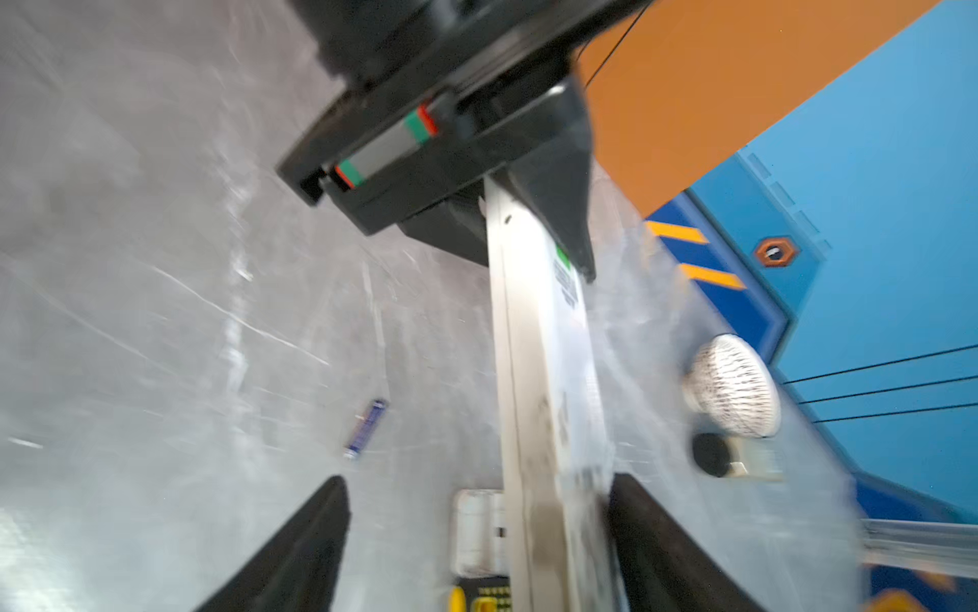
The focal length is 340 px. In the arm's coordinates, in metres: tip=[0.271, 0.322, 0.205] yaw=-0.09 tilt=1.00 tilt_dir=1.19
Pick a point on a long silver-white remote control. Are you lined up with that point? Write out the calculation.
Long silver-white remote control: at (545, 372)
Spot straight below the gripper: (473, 492)
Error right in the picture ≈ 0.005 m
Error up in the picture ≈ 0.024 m
Picture right, in the arm's axes = (cos(yaw), sin(yaw)) = (cos(-0.09), sin(-0.09)) = (0.996, -0.090)
Picture up, in the arm's axes = (-sin(yaw), cos(yaw)) = (0.090, 0.996)
Move = error right × picture right + error up × picture up = 0.005 × (0.996, -0.090) + 0.024 × (0.090, 0.996) = (0.007, 0.023) m
New position = tip + move = (0.271, 0.322) + (0.007, 0.023) = (0.278, 0.345) m
Length of the move = √(0.007² + 0.023²) = 0.024 m
Lined up (within 0.02 m)? 0.024 ≥ 0.02, so no
